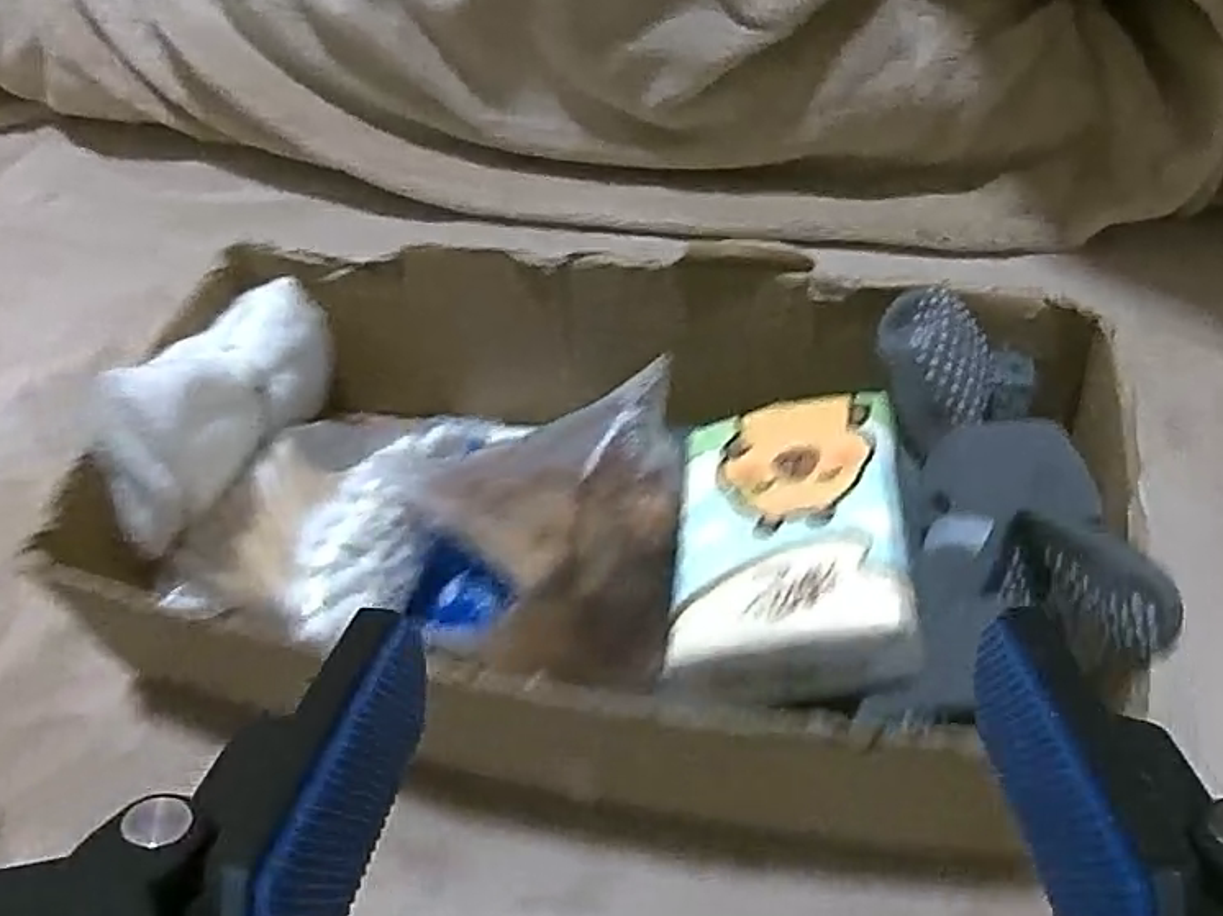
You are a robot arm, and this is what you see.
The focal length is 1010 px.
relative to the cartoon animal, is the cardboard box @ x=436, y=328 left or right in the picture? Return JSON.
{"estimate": "left"}
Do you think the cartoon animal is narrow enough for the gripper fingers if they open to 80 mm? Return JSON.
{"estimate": true}
